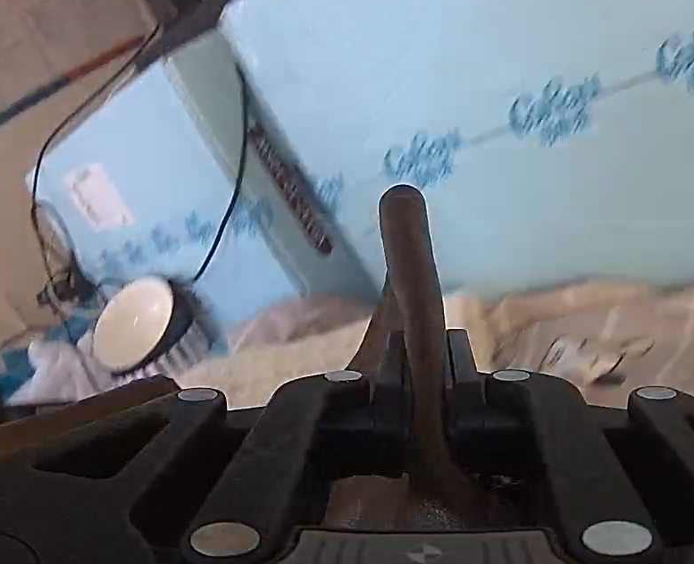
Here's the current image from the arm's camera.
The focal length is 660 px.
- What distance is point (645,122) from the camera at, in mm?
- ~315 mm
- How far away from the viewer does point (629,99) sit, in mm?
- ~312 mm
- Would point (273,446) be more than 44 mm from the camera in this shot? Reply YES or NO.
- YES
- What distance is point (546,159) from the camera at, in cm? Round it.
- ~35 cm
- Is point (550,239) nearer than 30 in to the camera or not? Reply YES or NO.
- YES
